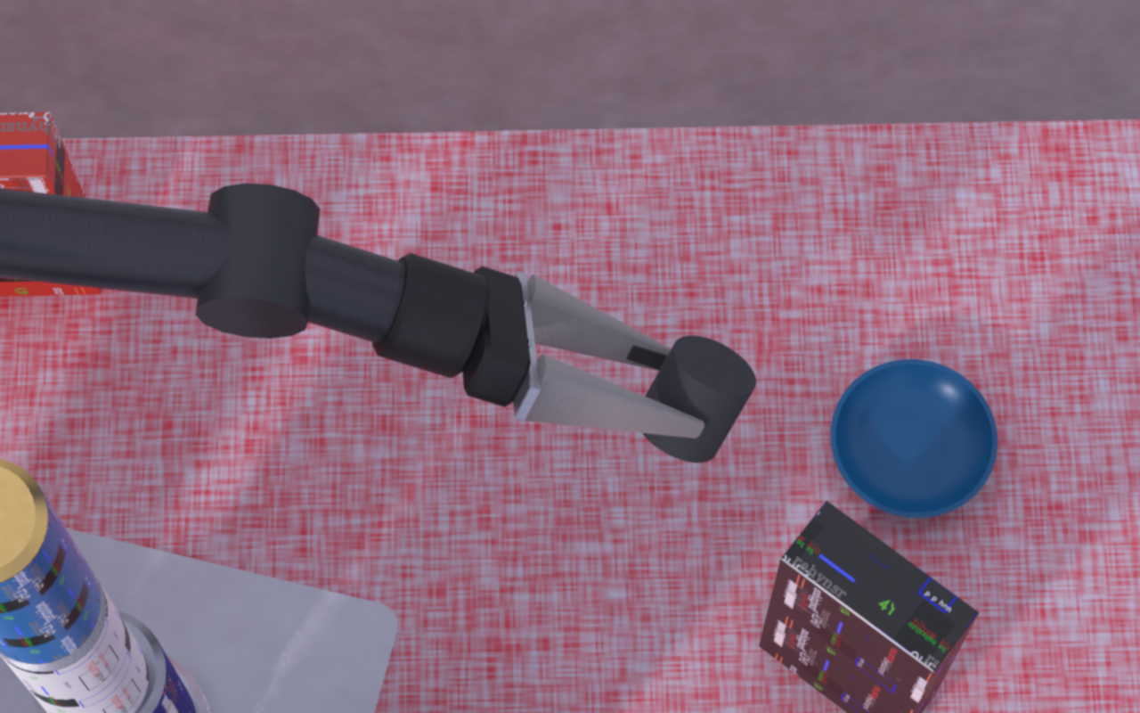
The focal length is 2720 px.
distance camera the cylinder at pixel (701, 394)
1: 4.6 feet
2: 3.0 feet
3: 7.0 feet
1
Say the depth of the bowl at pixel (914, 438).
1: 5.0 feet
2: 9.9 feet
1
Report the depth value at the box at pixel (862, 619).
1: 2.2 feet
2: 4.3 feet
2
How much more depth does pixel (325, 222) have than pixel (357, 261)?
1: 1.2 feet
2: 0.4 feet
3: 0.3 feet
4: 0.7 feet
4
